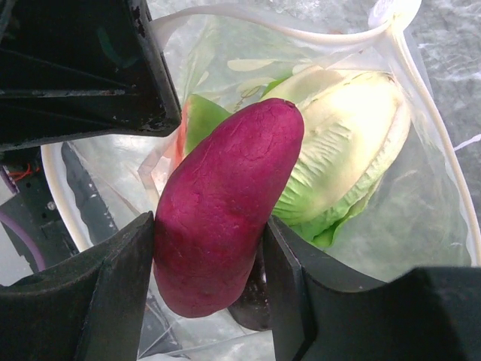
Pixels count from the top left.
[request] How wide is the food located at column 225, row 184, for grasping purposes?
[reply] Roughly 1.7 inches.
